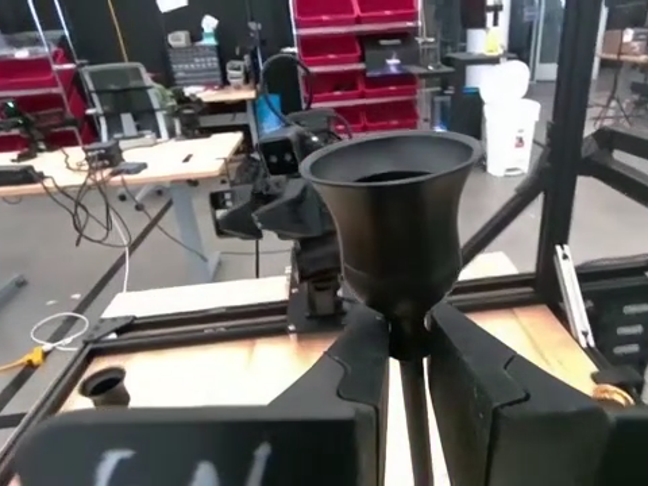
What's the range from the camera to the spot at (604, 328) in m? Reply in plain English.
Along the camera's viewing axis, the spot at (604, 328) is 0.69 meters out.

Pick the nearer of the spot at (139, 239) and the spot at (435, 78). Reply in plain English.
From the camera's viewpoint, the closer of the spot at (139, 239) and the spot at (435, 78) is the spot at (139, 239).

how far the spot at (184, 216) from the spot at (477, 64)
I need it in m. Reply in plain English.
Measured point to point, the spot at (184, 216) and the spot at (477, 64) are 2.57 meters apart.

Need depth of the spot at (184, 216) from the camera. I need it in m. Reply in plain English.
Seen from the camera, the spot at (184, 216) lies at a depth of 2.28 meters.

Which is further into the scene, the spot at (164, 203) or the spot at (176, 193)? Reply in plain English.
Out of the spot at (164, 203) and the spot at (176, 193), the one further from the camera is the spot at (164, 203).

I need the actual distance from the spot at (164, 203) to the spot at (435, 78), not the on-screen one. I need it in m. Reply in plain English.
Between the spot at (164, 203) and the spot at (435, 78), the distance is 2.52 meters.

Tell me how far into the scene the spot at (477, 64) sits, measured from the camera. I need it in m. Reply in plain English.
In camera coordinates, the spot at (477, 64) has a depth of 3.38 meters.

